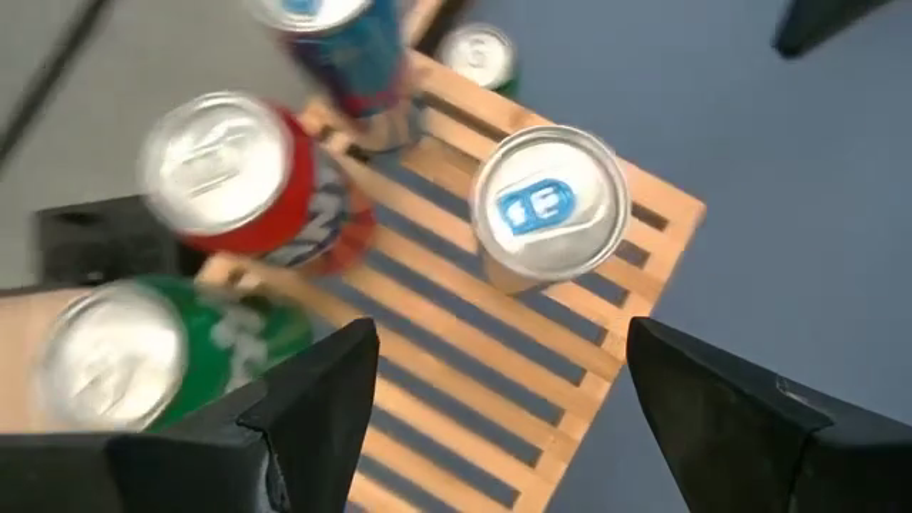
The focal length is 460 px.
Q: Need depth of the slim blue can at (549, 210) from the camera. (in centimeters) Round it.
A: 13 cm
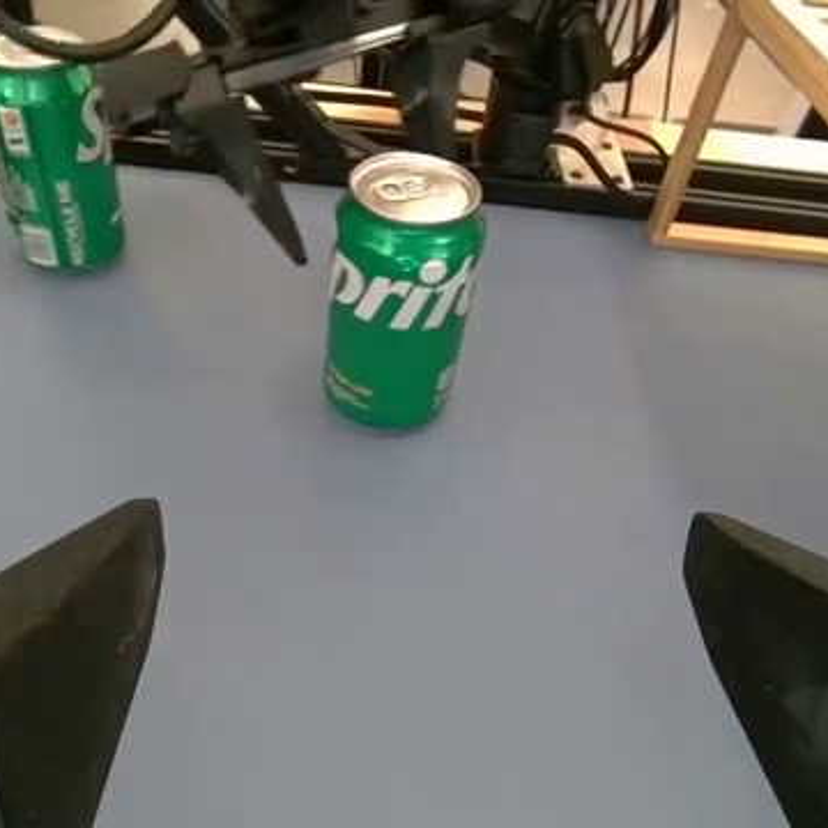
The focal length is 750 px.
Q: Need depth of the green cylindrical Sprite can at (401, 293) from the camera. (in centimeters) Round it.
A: 32 cm
